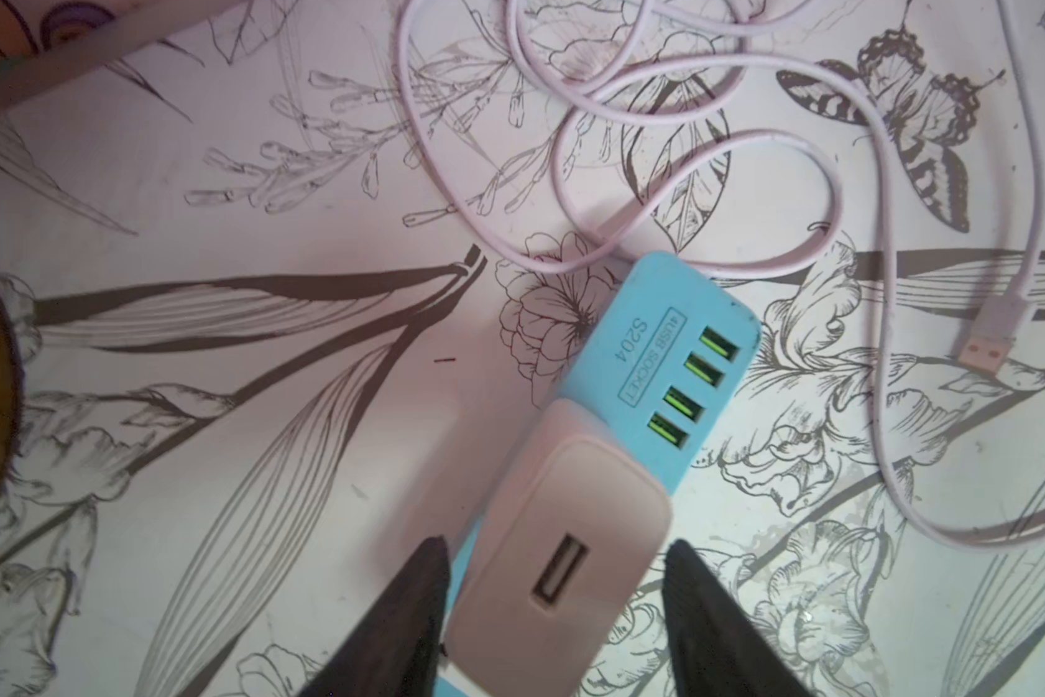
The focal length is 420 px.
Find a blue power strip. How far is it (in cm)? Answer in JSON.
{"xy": [661, 363], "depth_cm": 13.7}
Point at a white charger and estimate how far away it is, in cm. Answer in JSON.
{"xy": [579, 516], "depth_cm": 7.5}
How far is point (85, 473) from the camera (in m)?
0.16
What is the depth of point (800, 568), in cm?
16.3
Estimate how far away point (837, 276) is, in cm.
17.0
